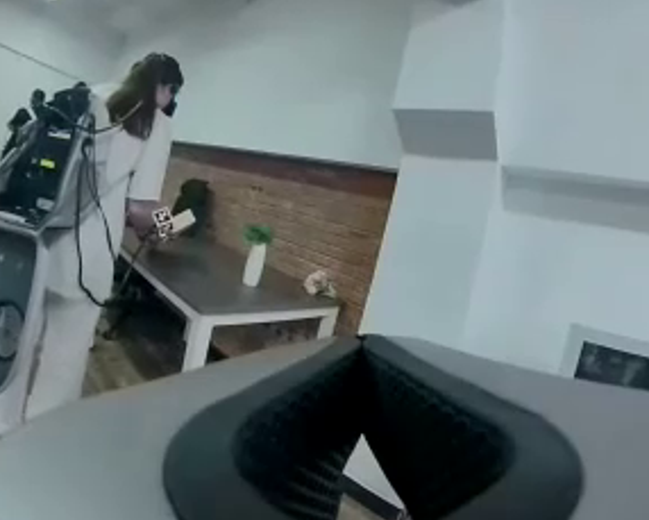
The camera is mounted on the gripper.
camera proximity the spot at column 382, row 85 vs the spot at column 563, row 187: The spot at column 563, row 187
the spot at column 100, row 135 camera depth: 32.9 inches
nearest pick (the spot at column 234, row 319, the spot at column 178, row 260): The spot at column 234, row 319
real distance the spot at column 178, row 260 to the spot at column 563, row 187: 68.3 inches
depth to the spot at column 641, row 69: 30.5 inches
